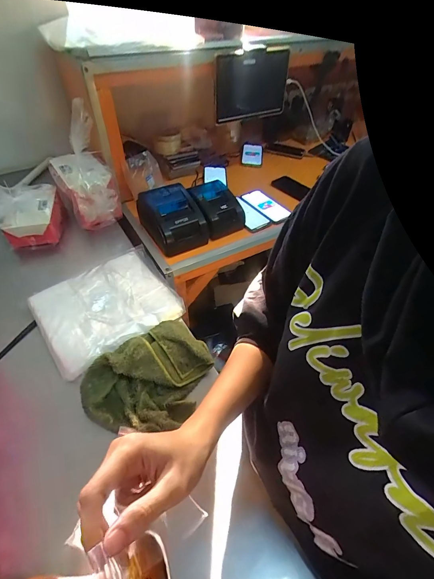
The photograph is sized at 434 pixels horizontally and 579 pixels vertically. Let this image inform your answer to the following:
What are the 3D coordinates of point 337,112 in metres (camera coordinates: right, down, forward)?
(0.517, -0.758, 1.308)

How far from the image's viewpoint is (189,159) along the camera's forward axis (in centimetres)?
104.0

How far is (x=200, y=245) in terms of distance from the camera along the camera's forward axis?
79.9cm

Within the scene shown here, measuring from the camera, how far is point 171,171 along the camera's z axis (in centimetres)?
98.4

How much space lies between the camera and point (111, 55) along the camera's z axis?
78.0cm

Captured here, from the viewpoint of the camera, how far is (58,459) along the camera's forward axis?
56.5 cm

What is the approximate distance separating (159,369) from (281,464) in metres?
0.269

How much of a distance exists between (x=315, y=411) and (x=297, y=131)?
1333 mm

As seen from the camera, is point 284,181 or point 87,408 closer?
point 87,408

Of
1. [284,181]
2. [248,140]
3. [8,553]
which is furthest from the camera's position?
[248,140]

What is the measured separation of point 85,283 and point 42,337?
13.8 cm

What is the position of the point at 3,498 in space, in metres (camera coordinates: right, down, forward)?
(-0.336, 0.330, 0.478)

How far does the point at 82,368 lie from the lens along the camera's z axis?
53.5 cm

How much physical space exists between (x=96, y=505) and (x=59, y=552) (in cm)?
39.4

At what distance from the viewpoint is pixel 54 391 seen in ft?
2.029

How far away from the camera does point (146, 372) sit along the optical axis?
0.506m

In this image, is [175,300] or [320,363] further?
[175,300]

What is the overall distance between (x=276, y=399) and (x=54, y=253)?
70.5 cm

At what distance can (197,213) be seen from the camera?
2.590 ft

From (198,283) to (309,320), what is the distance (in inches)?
22.29

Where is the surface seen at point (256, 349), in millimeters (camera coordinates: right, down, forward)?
(50, 76, 385)

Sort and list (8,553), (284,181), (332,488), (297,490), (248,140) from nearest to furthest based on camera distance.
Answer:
1. (332,488)
2. (297,490)
3. (8,553)
4. (284,181)
5. (248,140)

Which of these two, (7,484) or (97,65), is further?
(97,65)
